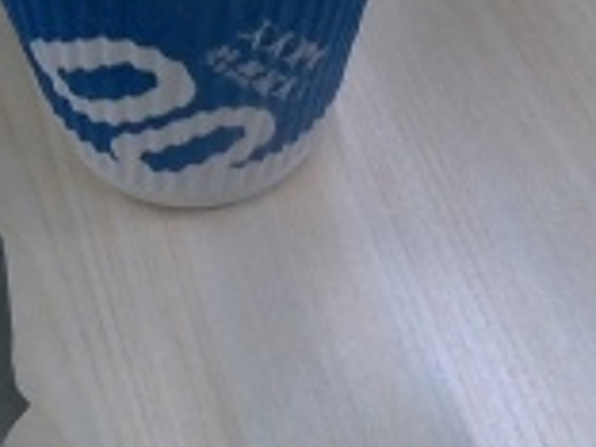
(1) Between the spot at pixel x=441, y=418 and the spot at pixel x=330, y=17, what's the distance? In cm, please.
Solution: ~7.3 cm
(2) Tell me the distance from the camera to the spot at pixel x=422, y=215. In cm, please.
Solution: ~16.7 cm
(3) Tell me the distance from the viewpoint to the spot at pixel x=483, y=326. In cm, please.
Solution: ~15.6 cm
